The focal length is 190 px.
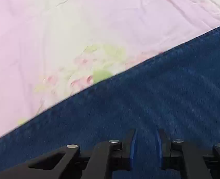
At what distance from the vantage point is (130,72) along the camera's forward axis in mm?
260

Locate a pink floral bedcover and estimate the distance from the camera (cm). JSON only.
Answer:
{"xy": [95, 17], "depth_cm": 35.4}

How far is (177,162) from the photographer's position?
0.09 metres

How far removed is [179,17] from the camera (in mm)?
338

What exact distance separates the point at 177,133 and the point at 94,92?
0.382 ft

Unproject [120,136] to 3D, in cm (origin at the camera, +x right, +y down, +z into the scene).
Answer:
(1.1, 5.3, 21.0)

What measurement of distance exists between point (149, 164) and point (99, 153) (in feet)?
0.42

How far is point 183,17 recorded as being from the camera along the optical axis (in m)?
0.34

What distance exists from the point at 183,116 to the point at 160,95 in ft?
0.13

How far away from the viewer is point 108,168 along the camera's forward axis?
7.7cm

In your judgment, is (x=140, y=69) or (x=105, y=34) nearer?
(x=140, y=69)

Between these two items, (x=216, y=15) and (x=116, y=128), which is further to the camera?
(x=216, y=15)

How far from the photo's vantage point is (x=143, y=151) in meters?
0.20

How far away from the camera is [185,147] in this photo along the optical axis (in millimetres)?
90

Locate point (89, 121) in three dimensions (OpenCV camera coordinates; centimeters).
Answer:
(-2.6, 3.9, 22.6)

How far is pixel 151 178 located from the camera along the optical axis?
0.620 ft

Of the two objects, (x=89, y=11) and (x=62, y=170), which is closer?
(x=62, y=170)

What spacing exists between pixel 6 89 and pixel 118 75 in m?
0.19
